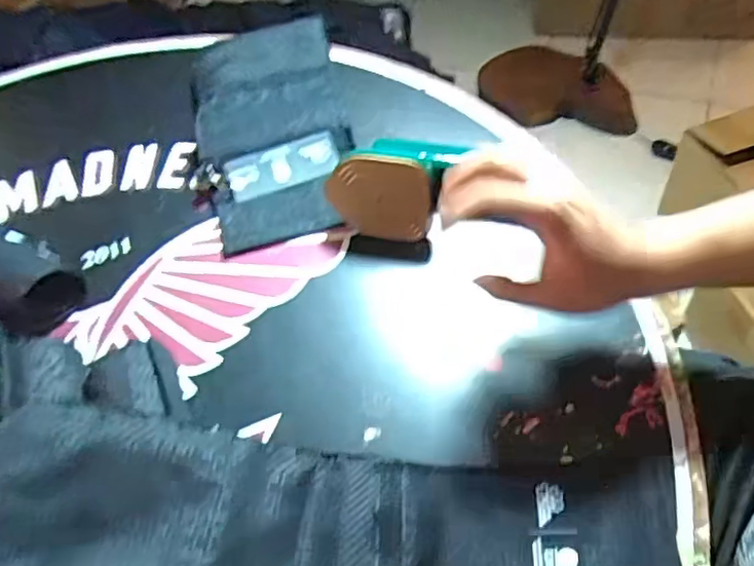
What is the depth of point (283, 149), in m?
0.594
